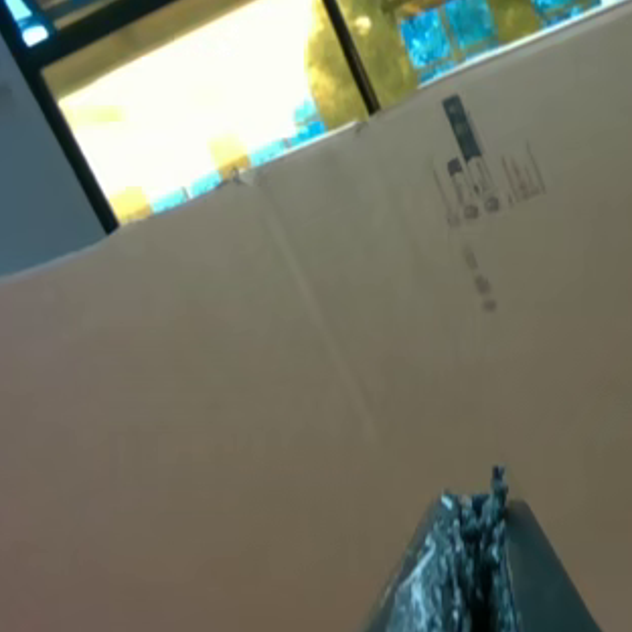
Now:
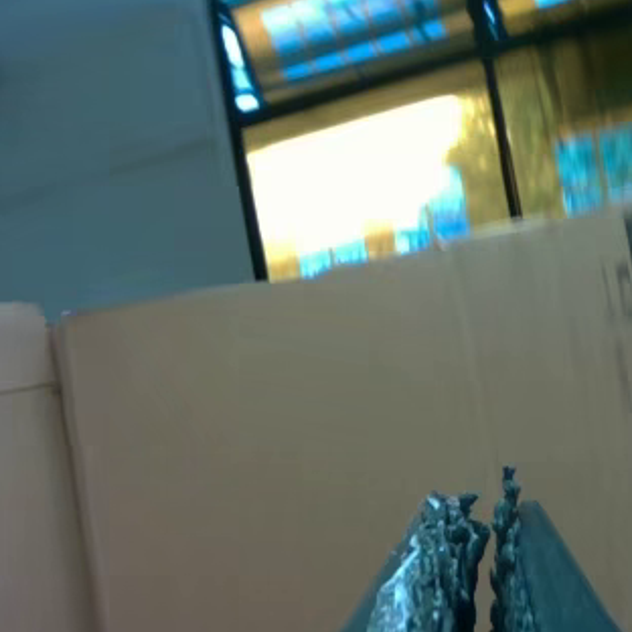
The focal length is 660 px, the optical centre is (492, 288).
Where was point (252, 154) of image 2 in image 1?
[65, 98]
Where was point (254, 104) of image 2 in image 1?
[43, 35]
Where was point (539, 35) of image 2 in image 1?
out of view
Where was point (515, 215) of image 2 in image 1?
[375, 110]
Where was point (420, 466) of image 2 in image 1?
[286, 424]
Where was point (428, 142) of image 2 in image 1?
[261, 46]
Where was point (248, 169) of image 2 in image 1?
[63, 115]
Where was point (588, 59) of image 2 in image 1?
out of view
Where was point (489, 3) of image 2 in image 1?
out of view
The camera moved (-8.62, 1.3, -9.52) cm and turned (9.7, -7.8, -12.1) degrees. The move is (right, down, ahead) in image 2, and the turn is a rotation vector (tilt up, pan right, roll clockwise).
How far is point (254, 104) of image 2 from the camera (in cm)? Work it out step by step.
Same point in image 1: (43, 35)
Lens distortion: too large to triangulate
Depth: about 303.3 cm
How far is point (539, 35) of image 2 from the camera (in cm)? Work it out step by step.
Same point in image 1: out of view, so can't triangulate
Depth: about 269.9 cm
